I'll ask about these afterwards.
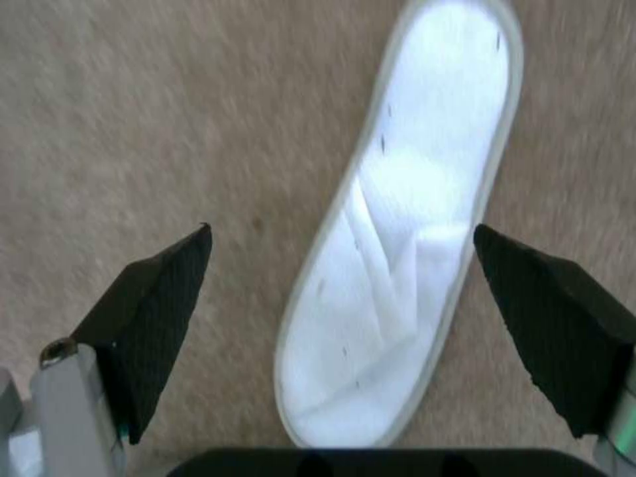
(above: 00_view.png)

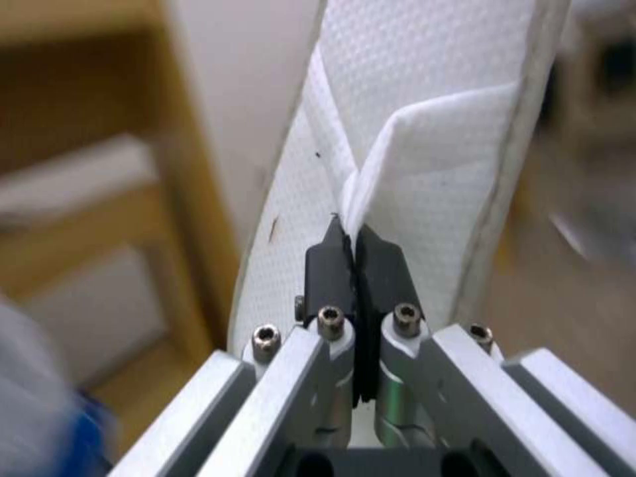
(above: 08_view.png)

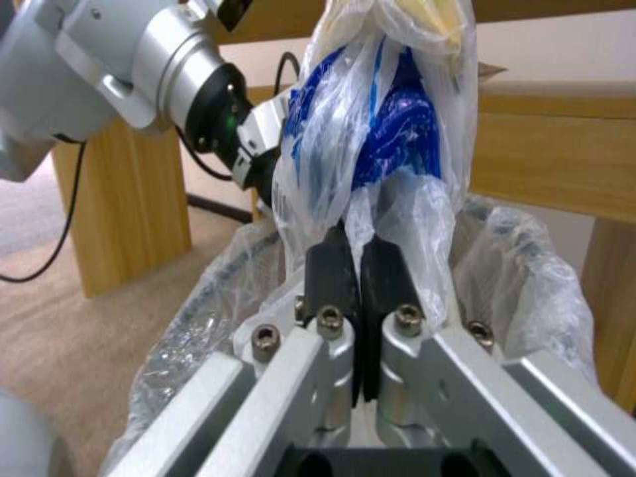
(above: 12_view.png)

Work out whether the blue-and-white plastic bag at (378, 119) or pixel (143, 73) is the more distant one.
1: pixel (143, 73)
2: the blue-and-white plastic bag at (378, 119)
1
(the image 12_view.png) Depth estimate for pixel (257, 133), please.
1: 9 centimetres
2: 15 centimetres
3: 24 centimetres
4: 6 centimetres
3
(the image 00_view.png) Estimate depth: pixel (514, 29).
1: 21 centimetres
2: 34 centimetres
1
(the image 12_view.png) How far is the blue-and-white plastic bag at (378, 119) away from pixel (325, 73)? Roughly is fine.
3 centimetres
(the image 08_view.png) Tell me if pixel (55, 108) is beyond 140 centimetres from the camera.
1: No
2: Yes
1
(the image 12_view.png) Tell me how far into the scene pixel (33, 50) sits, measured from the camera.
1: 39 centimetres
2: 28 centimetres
2
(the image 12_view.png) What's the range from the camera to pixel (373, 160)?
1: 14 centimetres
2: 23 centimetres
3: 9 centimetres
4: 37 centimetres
1
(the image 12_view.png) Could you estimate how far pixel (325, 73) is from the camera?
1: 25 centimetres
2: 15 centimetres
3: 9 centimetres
2
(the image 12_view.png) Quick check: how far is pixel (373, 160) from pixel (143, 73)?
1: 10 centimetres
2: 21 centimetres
2
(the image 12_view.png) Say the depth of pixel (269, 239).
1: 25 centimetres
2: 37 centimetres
1
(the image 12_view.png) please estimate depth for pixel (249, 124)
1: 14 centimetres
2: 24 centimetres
2
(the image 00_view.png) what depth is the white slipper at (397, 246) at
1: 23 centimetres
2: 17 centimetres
1
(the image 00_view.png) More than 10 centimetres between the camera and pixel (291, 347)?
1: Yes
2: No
1
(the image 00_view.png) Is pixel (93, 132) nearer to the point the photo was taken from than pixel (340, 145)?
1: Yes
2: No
2
